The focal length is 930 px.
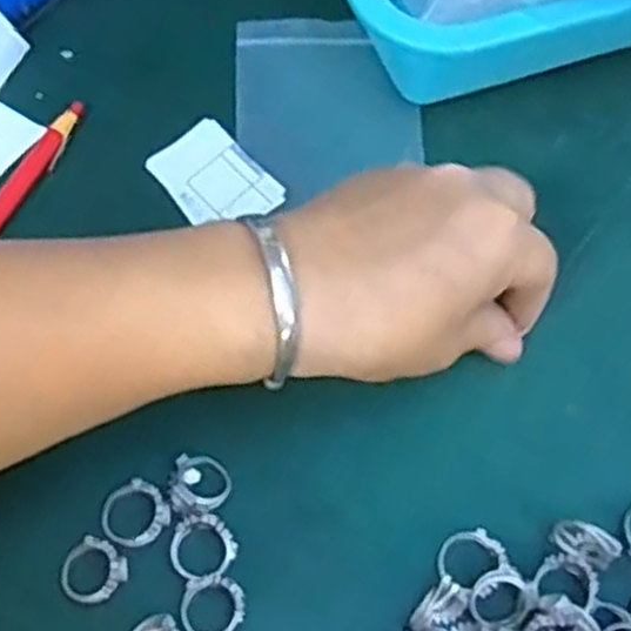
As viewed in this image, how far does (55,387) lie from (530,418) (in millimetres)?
178

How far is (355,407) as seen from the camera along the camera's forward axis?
340 millimetres

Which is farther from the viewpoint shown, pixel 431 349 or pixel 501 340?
pixel 501 340

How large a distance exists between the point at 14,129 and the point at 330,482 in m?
0.199

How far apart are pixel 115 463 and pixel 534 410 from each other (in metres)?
0.156

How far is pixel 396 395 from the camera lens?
342 mm

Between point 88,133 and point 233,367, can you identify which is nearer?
point 233,367

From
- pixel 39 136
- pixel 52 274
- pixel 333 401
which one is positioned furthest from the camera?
pixel 39 136

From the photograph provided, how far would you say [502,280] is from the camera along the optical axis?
29.7cm

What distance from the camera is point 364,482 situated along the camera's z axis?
0.334 m

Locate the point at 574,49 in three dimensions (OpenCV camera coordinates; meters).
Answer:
(0.114, -0.117, 0.415)

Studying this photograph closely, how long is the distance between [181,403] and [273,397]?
0.033 metres

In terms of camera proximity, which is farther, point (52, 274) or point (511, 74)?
point (511, 74)

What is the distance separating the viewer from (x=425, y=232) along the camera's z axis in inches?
11.20

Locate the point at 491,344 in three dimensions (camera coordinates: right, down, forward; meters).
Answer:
(0.065, 0.011, 0.342)

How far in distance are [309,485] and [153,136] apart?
0.165 m

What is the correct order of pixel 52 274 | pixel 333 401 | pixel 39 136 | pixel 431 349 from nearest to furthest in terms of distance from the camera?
pixel 52 274
pixel 431 349
pixel 333 401
pixel 39 136

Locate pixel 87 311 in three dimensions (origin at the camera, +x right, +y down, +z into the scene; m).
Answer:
(-0.065, -0.001, 0.264)

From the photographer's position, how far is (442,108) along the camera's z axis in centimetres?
41.0

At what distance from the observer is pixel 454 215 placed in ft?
0.947

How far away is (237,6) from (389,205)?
0.184 meters

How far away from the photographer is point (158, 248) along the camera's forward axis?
281 millimetres

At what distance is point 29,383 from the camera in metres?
0.258
